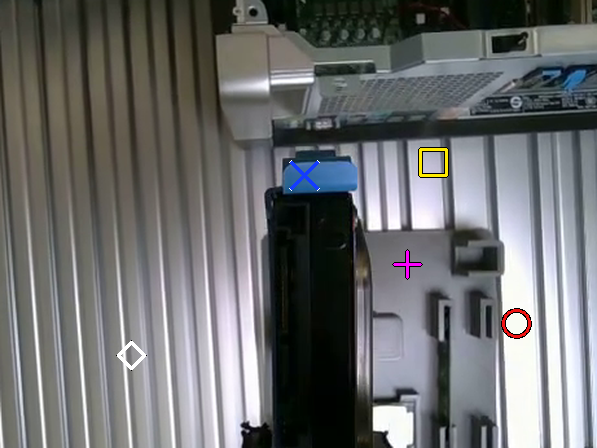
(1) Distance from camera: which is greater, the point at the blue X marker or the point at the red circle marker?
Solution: point at the red circle marker
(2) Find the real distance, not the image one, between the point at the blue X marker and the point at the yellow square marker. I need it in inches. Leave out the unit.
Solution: 14.3
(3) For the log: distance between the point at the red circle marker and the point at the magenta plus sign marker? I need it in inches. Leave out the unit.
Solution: 4.4
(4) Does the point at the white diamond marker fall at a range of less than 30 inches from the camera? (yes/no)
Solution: yes
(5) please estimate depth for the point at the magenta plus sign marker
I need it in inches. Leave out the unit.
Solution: 17.9
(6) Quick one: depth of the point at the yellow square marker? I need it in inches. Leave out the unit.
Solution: 18.2
